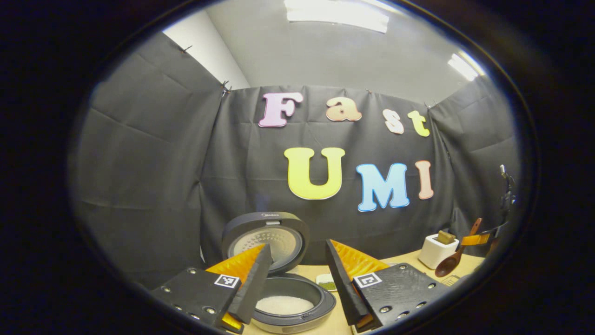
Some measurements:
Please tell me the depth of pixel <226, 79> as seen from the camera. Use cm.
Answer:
149.1
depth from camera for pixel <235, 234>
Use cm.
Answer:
27.3
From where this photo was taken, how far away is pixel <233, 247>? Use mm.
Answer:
282
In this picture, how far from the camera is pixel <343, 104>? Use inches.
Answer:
37.2
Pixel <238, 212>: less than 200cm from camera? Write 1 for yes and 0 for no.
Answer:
1
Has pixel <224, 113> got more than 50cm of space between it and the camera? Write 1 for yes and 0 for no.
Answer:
1
